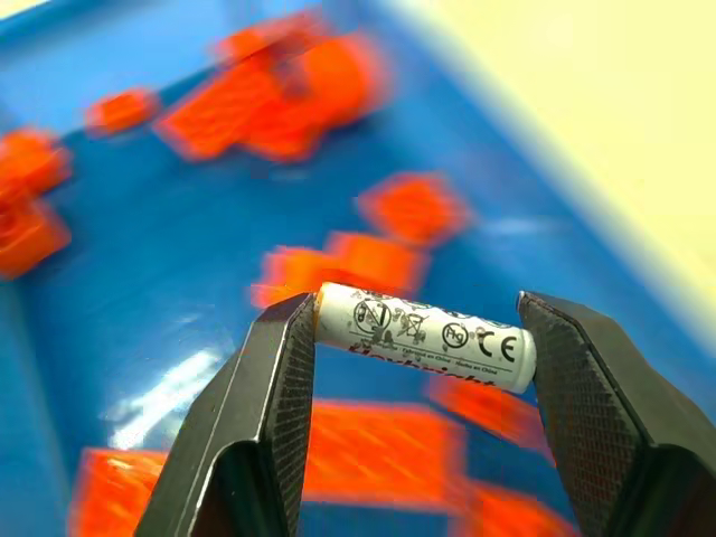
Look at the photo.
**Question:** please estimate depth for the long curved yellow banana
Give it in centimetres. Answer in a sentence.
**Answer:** I don't see any long curved yellow banana in this image.

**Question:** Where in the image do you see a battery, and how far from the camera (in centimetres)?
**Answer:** (425, 336), 9.4 centimeters

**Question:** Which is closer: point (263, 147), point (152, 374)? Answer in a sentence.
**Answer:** The nearer one is point (152, 374).

